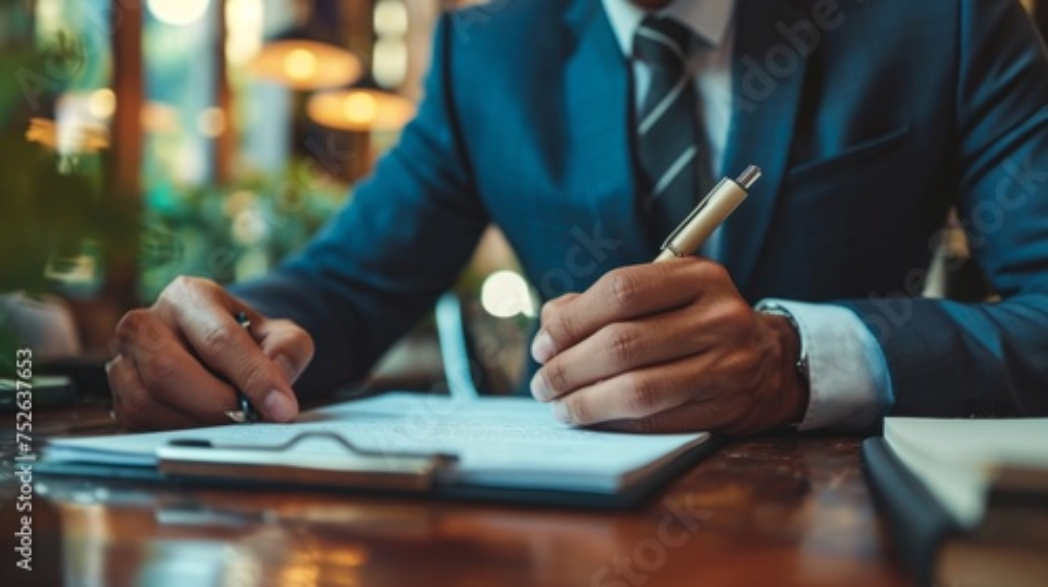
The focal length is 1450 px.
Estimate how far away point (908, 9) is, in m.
0.98
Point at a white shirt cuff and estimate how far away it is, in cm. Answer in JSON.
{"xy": [841, 367], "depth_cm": 77.1}
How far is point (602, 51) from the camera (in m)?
1.03
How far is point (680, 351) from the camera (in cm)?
70.6
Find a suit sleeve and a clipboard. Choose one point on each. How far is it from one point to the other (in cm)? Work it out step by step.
Suit sleeve: at (384, 244), depth ≈ 111.3 cm
Clipboard: at (407, 464), depth ≈ 57.5 cm
Difference across the image ≈ 12.2 cm
Depth difference = 111.3 - 57.5 = 53.8 cm
Straight-line distance = sqrt(difference across the image^2 + depth difference^2) = sqrt(12.2^2 + 53.8^2) = 55.2 cm
